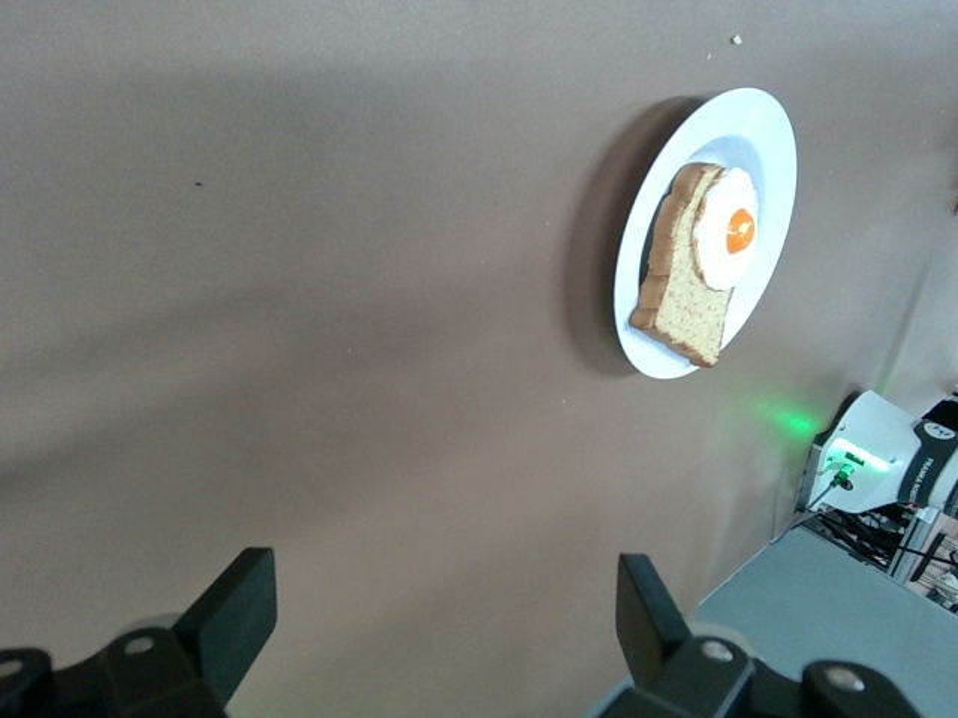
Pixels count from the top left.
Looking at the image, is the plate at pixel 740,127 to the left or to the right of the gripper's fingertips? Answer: Right.
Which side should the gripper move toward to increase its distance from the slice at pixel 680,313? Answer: Left.
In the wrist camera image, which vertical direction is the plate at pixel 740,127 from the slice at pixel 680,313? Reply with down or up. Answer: Up.
